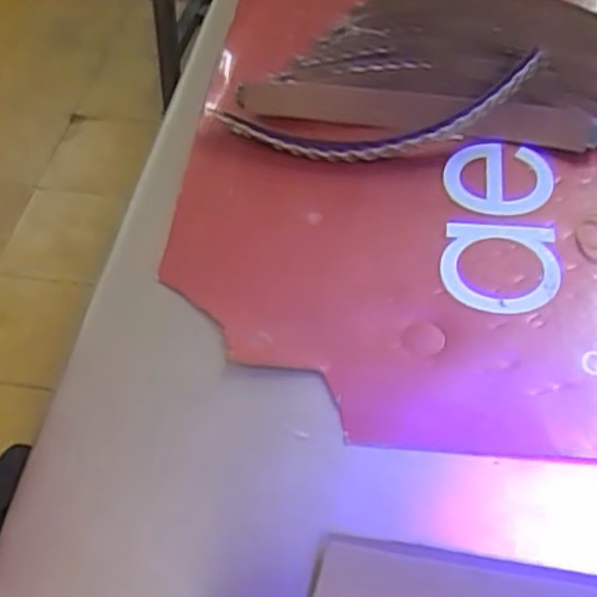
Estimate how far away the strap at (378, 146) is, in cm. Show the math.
Edges: (206, 112), (542, 56)
Physical size ≈ 17.7 cm
Size in pixels = √((542 - 206)² + (112 - 56)²) = 341 px
Focal length ≈ 800 px
Depth = focal length × physical size / size in pixels = 800 × 17.7 / 341 = 41.5 cm
